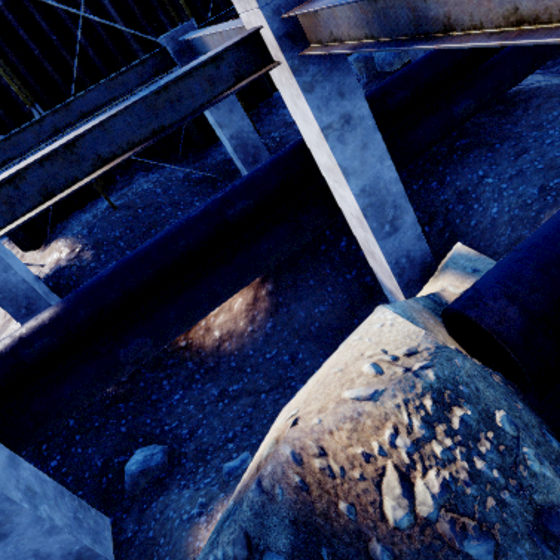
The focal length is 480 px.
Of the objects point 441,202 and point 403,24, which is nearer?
point 403,24

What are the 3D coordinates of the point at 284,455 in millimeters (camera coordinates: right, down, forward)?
(37, 760, 2195)

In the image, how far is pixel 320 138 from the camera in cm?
489

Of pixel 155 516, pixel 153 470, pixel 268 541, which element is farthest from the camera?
pixel 153 470

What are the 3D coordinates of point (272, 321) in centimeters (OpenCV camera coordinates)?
(-8, 70, 869)

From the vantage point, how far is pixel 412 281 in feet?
19.6

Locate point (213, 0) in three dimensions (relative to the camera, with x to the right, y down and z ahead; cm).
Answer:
(-174, -748, 1232)

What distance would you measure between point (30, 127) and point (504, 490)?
8852mm

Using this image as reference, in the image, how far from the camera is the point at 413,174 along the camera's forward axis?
8.37 meters

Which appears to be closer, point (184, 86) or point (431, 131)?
point (184, 86)

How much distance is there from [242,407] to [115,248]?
5461mm

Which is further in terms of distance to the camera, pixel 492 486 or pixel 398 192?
pixel 398 192

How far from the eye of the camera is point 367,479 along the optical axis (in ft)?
7.42

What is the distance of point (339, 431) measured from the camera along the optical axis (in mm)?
2270

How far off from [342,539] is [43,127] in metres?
8.52

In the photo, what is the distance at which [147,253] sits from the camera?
715cm

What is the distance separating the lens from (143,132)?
14.4 feet

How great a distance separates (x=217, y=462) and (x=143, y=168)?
8708mm

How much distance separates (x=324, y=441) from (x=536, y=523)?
124cm

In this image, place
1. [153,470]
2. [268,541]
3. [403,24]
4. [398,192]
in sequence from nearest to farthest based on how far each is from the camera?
[268,541], [403,24], [398,192], [153,470]

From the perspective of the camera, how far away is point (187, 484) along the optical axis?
23.1 feet

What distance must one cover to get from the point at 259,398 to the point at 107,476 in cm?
248

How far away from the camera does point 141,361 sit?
7309 mm
